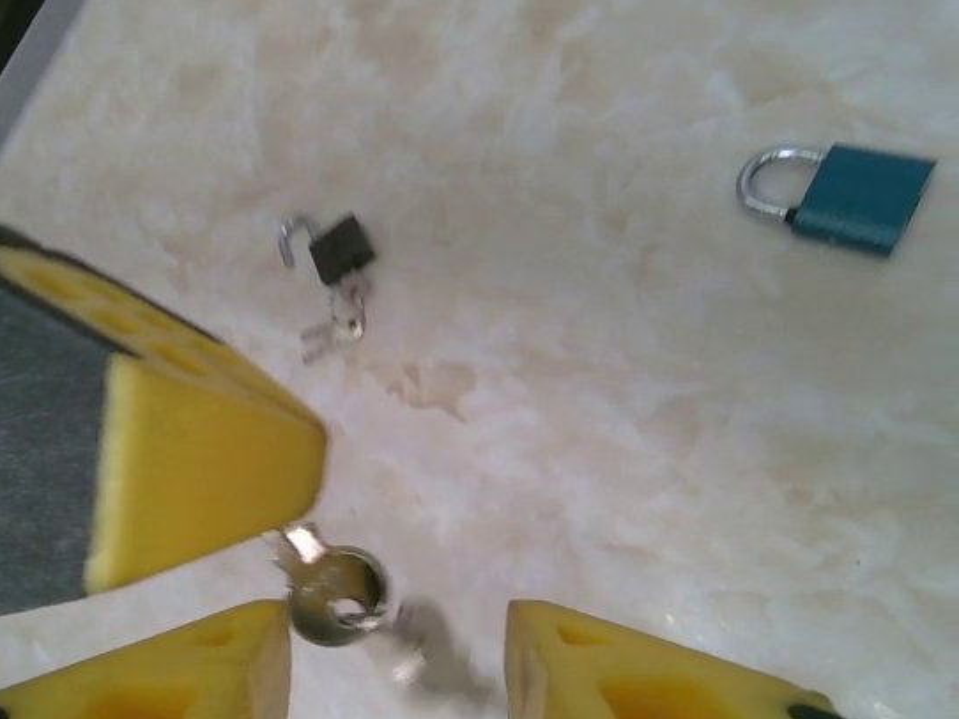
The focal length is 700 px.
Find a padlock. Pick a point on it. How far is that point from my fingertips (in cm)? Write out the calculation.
Where the fingertips would meet: pixel (397, 635), depth ≈ 9.3 cm
Padlock: pixel (859, 204), depth ≈ 25.4 cm
Forward = object depth − fingertip depth = 25.4 − 9.3 = 16.1 cm
Right of the fingertips ≈ 17.1 cm
Down from the fingertips ≈ -9.7 cm
Total distance = √(forward² + right² + down²) = √(16.1² + 17.1² + (-9.7)²) = 25.4 cm
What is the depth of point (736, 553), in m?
0.247
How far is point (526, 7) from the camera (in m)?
0.383
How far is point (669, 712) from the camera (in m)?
0.073
